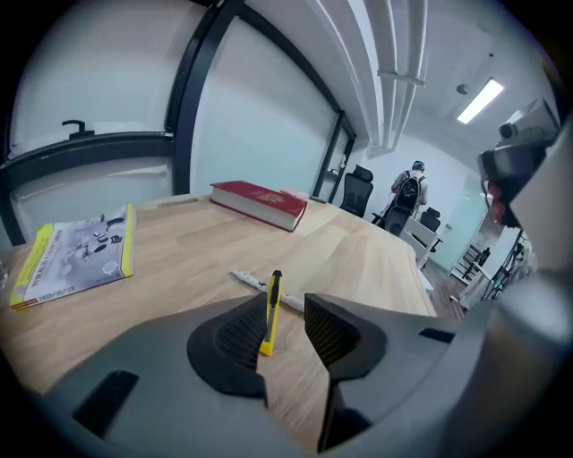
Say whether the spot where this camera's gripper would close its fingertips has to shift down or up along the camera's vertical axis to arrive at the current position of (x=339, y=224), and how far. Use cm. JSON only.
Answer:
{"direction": "up", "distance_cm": 7.0}

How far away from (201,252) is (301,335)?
0.635 ft

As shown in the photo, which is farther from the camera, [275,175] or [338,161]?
[338,161]

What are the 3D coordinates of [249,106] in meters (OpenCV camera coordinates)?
(-0.242, -0.782, 0.675)

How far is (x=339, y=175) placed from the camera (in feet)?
8.120

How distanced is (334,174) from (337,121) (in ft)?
2.986

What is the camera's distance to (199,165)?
0.655 metres

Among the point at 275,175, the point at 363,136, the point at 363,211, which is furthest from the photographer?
the point at 363,136

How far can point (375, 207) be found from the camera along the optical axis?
3.015m

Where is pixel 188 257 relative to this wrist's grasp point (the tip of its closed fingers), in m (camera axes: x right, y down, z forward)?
(-0.165, -0.007, 0.075)

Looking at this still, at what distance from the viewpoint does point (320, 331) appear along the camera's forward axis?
0.075m

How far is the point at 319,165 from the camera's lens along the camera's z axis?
68.79 inches

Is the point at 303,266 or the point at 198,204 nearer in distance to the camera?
the point at 303,266

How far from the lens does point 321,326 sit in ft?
0.244

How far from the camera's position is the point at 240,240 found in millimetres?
262

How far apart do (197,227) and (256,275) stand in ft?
0.562

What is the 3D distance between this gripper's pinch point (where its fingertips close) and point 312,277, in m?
0.123

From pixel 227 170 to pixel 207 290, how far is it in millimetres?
865

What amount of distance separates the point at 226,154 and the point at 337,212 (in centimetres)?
75.0

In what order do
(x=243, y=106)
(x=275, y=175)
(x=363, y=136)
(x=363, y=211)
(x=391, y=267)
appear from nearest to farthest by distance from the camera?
(x=391, y=267), (x=243, y=106), (x=275, y=175), (x=363, y=211), (x=363, y=136)

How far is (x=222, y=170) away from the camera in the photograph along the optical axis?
0.786 metres

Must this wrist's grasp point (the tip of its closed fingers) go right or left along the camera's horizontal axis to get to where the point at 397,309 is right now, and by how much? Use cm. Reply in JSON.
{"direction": "right", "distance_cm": 20.2}

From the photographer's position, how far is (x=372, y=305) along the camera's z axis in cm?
19.2

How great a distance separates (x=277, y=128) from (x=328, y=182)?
1603 millimetres

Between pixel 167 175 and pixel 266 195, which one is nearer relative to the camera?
pixel 266 195

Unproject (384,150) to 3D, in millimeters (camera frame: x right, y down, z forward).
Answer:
(2372, -1897, 2596)

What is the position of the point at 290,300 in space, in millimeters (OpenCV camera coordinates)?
(4, 95, 165)
